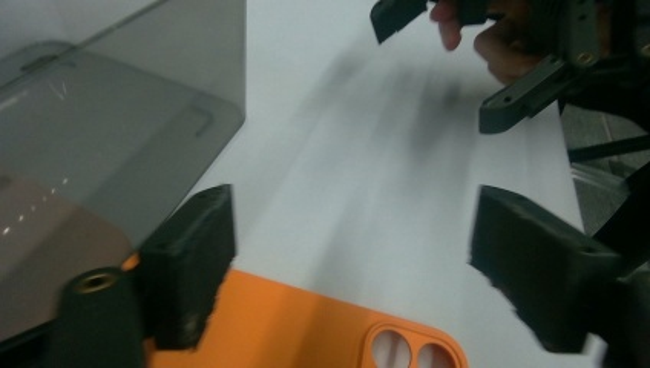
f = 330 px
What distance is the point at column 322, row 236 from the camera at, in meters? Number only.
0.179
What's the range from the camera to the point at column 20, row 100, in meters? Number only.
0.083
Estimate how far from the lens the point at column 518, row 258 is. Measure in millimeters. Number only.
78
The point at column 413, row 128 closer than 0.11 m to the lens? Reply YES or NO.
NO
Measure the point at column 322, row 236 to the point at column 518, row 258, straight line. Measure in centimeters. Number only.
11.2
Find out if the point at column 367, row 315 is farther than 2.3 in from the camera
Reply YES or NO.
YES
